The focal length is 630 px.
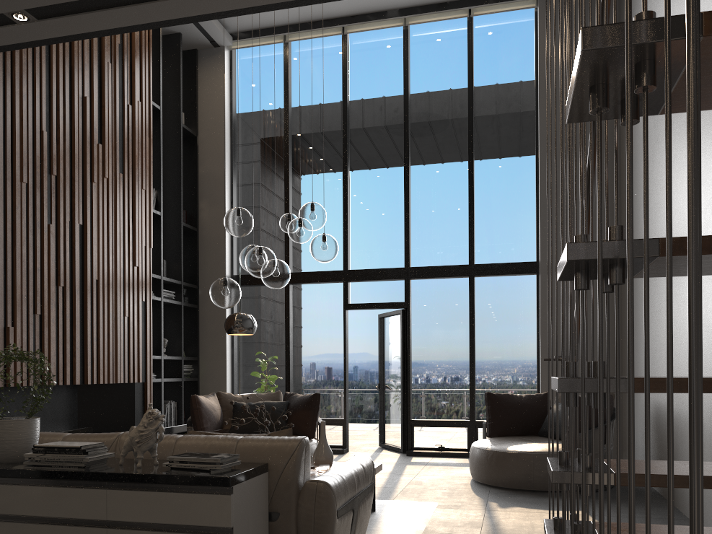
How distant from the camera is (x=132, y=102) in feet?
25.1

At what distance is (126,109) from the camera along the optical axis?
7496mm

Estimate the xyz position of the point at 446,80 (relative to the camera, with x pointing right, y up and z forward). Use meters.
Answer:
(1.22, 2.46, 8.98)

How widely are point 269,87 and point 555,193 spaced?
27.2ft

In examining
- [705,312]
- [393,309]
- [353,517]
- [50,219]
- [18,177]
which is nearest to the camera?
[353,517]

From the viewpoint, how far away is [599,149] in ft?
3.03

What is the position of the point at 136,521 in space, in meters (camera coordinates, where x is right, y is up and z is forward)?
(-0.92, -1.06, 2.51)

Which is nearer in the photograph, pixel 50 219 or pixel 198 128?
pixel 50 219

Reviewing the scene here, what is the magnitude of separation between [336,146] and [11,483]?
7143 millimetres

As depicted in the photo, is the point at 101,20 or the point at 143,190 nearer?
the point at 101,20

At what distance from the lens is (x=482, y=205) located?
8.59 metres

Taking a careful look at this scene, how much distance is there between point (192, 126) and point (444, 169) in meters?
3.67

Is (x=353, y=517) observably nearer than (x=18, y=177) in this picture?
Yes

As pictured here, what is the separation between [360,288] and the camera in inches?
347

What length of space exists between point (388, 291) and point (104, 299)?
3693 millimetres

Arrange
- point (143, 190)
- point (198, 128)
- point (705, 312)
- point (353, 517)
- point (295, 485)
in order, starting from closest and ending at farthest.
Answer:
1. point (295, 485)
2. point (353, 517)
3. point (705, 312)
4. point (143, 190)
5. point (198, 128)

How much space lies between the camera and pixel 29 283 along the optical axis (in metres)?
5.74

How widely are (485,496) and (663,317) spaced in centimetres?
221

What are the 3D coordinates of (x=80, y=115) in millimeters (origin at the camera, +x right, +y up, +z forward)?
(-2774, 1494, 6698)

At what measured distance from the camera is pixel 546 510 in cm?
480

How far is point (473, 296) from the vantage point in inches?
327

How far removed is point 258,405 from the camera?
699 centimetres

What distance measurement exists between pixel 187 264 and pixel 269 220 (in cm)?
133
